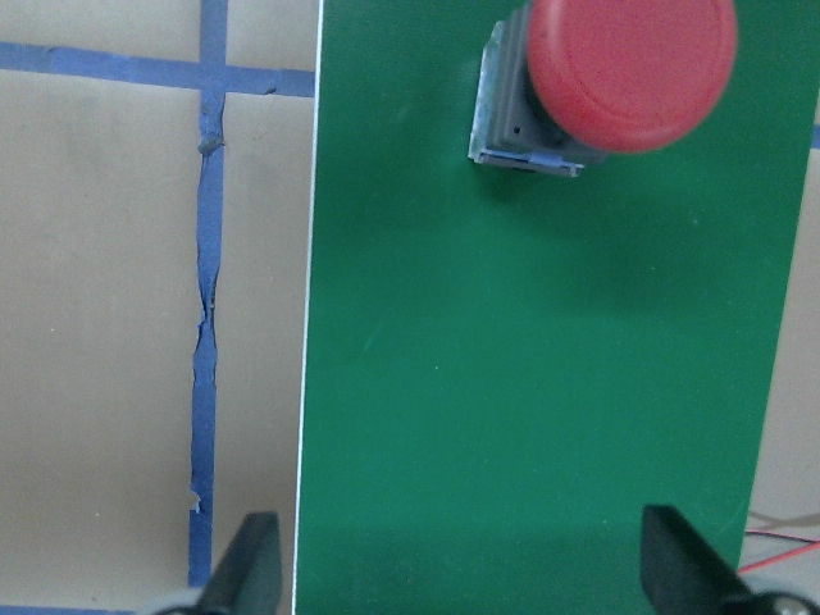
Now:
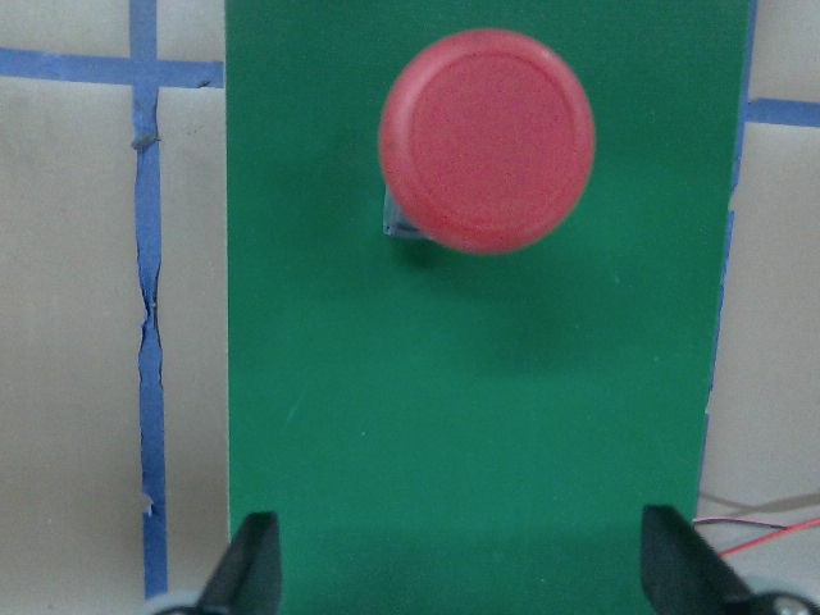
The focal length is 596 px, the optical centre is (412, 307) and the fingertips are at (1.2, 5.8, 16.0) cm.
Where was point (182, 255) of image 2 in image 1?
[241, 258]
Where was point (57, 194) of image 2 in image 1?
[120, 193]
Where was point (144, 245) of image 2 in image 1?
[204, 247]
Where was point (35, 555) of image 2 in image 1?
[80, 548]
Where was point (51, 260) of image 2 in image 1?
[112, 259]
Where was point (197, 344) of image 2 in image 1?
[252, 346]
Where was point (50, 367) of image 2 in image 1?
[105, 363]
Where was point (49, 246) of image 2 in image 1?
[110, 245]
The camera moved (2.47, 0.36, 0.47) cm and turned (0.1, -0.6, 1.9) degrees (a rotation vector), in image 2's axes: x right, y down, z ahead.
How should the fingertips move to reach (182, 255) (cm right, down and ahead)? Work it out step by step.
In image 1: (241, 258)
Lens distortion: small
Without the rotation = (241, 258) rotated by (-0.1, 0.6, -1.9) degrees = (246, 265)
Disparity in x = 246 - 182 = 64 px
Pixels from centre = 246 - 412 = -166 px
Depth = (focal length * move right - pixels from centre * move ahead) / disparity = (596 * 2.47 - (-166) * 0.47) / 64 = (1472.12 - (-78.02)) / 64 = 1550.14 / 64 = 24.2 cm
Right of the camera = (x - centre x) * depth / focal length = (182 - 412) * 24.2 / 596 = -9.3 cm
Down from the camera = (y - centre y) * depth / focal length = (255 - 307) * 24.2 / 596 = -2.1 cm
From the fingertips = (right, down, depth) - fingertips = (-9.3, -2.1, 24.2) - (1.2, 5.8, 16.0) = (-10.5, -7.9, 8.2) cm
Between the fingers? no
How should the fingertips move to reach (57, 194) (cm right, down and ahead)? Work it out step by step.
In image 1: (120, 193)
Lens distortion: small
Without the rotation = (120, 193) rotated by (-0.1, 0.6, -1.9) degrees = (124, 204)
Disparity in x = 124 - 57 = 67 px
Pixels from centre = 124 - 412 = -288 px
Depth = (focal length * move right - pixels from centre * move ahead) / disparity = (596 * 2.47 - (-288) * 0.47) / 67 = (1472.12 - (-135.36)) / 67 = 1607.48 / 67 = 24.0 cm
Right of the camera = (x - centre x) * depth / focal length = (57 - 412) * 24.0 / 596 = -14.3 cm
Down from the camera = (y - centre y) * depth / focal length = (194 - 307) * 24.0 / 596 = -4.6 cm
From the fingertips = (right, down, depth) - fingertips = (-14.3, -4.6, 24.0) - (1.2, 5.8, 16.0) = (-15.5, -10.4, 8.0) cm
Between the fingers? no
